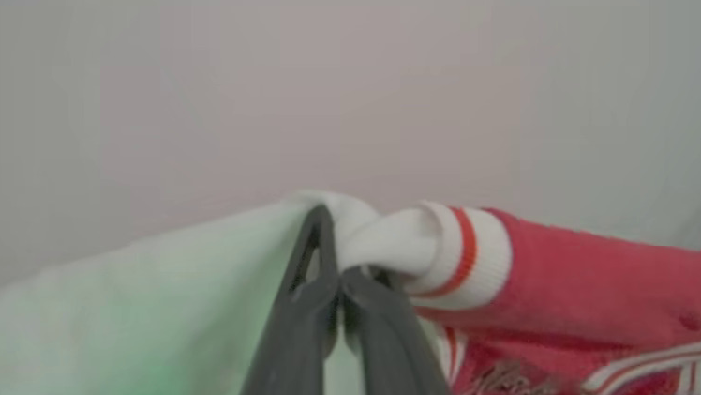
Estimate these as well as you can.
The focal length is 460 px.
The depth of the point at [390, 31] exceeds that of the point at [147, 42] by 0.043 meters.
